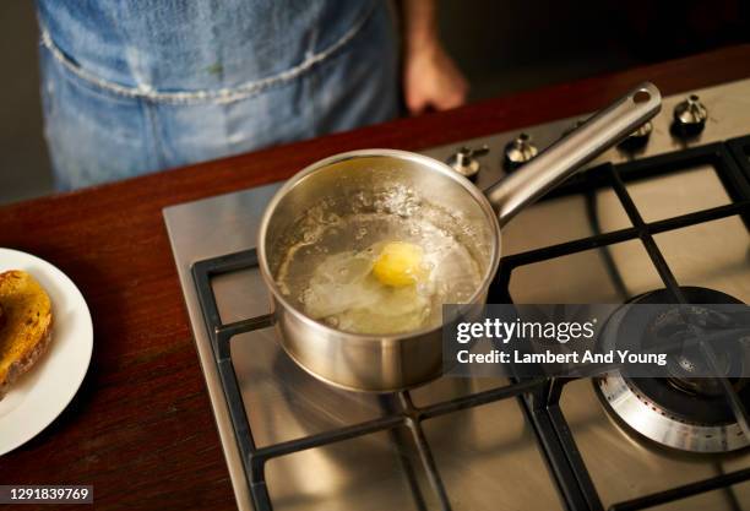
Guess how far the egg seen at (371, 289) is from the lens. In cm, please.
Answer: Seen from the camera, the egg seen at (371, 289) lies at a depth of 97.3 cm.
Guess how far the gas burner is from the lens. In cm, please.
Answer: Seen from the camera, the gas burner lies at a depth of 95.6 cm.
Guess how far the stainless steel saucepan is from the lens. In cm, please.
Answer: Seen from the camera, the stainless steel saucepan lies at a depth of 100.3 cm.
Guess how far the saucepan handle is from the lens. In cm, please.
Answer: Seen from the camera, the saucepan handle lies at a depth of 97.1 cm.
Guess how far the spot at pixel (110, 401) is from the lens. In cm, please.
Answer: Seen from the camera, the spot at pixel (110, 401) lies at a depth of 100.5 cm.
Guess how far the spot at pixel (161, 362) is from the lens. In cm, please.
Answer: Seen from the camera, the spot at pixel (161, 362) lies at a depth of 102.4 cm.
